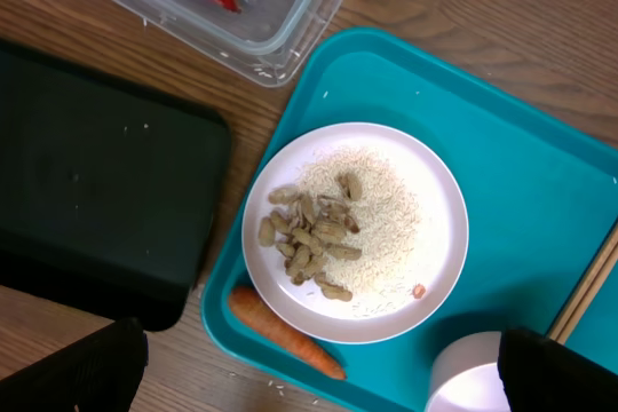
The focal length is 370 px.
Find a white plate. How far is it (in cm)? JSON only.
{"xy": [314, 314], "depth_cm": 33.0}
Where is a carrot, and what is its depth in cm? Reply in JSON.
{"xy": [247, 307], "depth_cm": 31.2}
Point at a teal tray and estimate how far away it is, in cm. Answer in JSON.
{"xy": [549, 184], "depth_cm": 31.8}
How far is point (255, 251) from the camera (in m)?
0.317
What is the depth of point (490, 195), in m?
0.320
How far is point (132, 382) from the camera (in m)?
0.089
